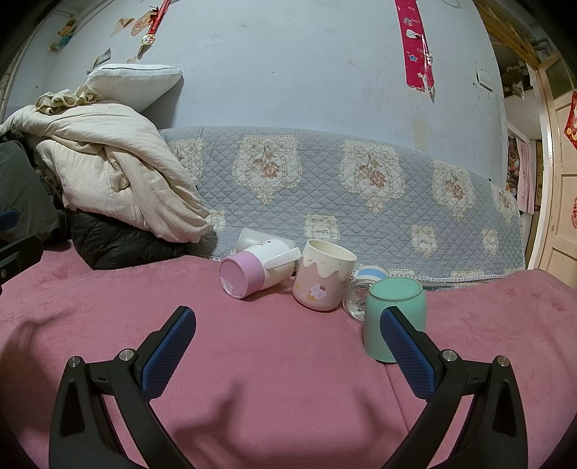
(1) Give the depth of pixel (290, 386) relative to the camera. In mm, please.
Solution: approx. 176 mm
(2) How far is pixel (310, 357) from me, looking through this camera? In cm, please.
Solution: approx. 22.2 cm
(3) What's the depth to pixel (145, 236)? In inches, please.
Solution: approx. 14.3 in
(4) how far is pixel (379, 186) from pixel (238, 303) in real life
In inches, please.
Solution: approx. 18.5 in
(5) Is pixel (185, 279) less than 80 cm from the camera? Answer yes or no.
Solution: yes
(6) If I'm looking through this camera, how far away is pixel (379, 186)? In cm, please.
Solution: approx. 55.2 cm
